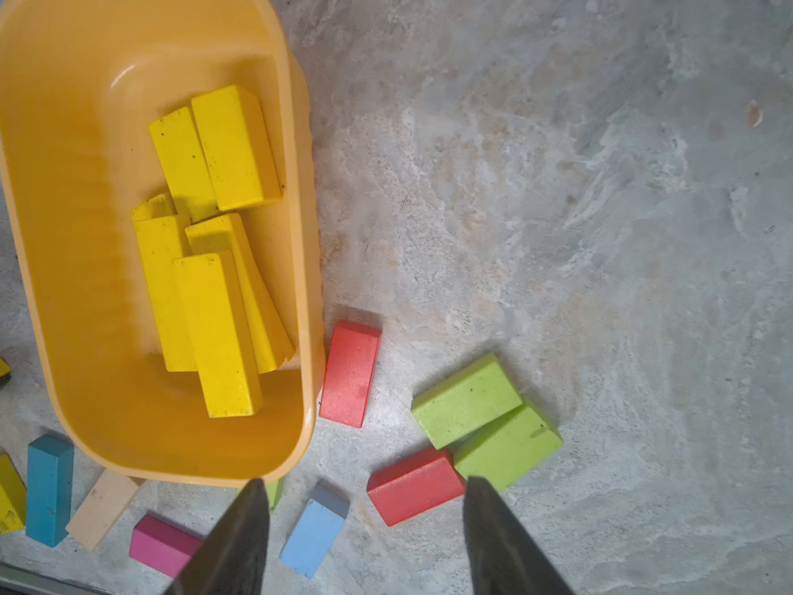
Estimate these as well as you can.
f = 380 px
What is the longest dimension of the red block seen at <422, 481>? Report lengths in centimeters.
=> 5.9 centimetres, roughly.
In this image, is the yellow block seen at <229, 108> narrower than 1.8 centimetres? Yes or no?
=> No
Which sits closer to the camera, the yellow block seen at <229, 108> or the red block seen at <422, 481>, in this frame?
=> The yellow block is nearer the lens.
